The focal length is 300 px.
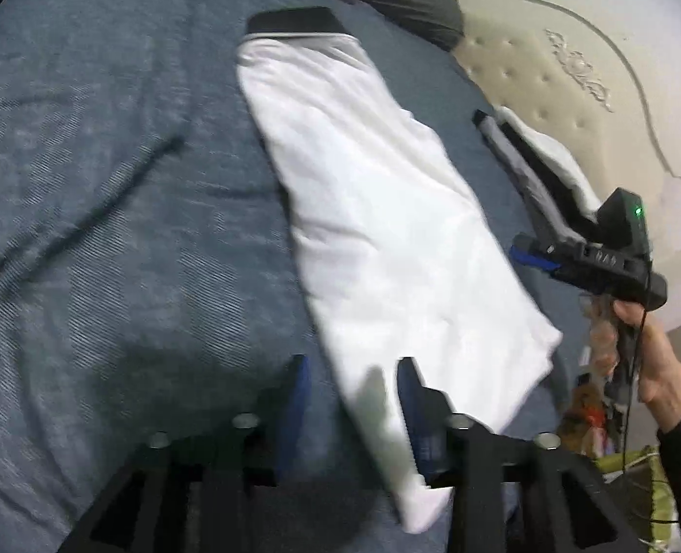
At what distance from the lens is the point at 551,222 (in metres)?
0.48

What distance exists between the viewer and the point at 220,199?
15.0 cm

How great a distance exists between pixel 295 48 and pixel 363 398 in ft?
0.88

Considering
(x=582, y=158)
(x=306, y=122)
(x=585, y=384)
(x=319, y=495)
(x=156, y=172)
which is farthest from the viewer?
(x=585, y=384)

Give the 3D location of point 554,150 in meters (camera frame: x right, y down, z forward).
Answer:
(0.447, -0.266, 0.464)

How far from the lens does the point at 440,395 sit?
0.10 m

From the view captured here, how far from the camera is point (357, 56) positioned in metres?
0.21

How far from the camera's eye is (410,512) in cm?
11.9

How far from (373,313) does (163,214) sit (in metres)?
0.12

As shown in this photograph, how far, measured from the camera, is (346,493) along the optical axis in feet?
0.37

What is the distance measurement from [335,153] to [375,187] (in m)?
0.04

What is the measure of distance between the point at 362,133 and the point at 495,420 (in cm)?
24.2

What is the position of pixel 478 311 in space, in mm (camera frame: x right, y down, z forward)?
(106, 27, 213)

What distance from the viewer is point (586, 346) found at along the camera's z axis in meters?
0.42

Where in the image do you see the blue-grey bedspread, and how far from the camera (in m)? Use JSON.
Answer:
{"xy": [107, 194], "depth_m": 0.106}

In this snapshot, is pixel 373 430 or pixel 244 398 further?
pixel 373 430

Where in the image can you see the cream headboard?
[570,72]

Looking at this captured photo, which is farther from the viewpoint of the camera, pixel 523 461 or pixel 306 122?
pixel 306 122

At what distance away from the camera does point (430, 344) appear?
172 millimetres
